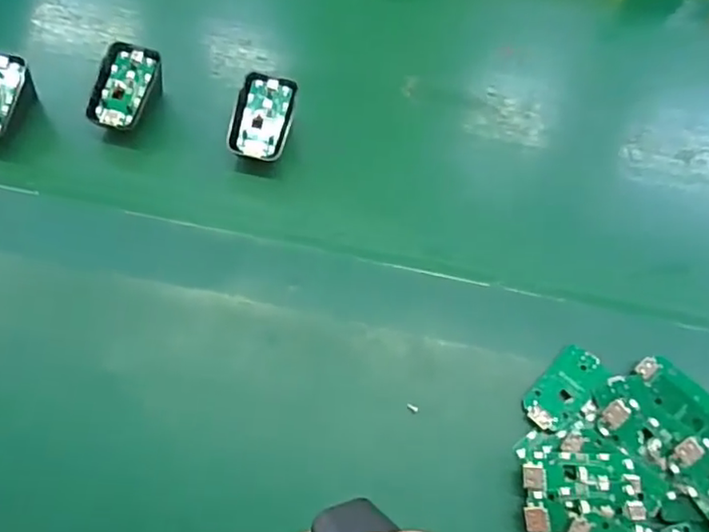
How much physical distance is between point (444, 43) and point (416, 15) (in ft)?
0.162

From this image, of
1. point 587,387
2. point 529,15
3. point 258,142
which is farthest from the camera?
point 529,15

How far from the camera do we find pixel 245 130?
1.476 ft

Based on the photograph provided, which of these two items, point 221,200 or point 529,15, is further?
point 529,15

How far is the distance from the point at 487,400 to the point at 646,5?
1.829ft

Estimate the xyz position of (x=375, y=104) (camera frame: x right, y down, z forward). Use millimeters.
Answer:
(25, -202, 731)

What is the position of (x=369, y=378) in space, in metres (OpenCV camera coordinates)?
(0.009, 0.072, 0.382)

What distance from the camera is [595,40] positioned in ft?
2.369

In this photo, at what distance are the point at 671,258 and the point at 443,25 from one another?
0.383m

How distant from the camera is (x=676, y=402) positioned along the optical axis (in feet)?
1.280

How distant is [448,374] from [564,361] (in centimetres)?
8.0

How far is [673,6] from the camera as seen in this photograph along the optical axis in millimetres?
687

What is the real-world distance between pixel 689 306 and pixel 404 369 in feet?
0.834

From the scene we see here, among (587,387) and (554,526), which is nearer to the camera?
(554,526)

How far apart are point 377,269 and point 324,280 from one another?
4.1 centimetres

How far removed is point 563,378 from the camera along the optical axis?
39.4cm

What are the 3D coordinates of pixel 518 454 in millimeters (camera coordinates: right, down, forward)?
(102, 117, 375)

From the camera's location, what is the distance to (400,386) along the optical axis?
0.382 m

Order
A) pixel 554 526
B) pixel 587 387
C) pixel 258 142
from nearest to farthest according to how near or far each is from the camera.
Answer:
pixel 554 526, pixel 587 387, pixel 258 142

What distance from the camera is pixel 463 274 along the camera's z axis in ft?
1.443

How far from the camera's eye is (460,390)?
15.29 inches

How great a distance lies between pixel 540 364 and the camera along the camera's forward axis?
40.5cm
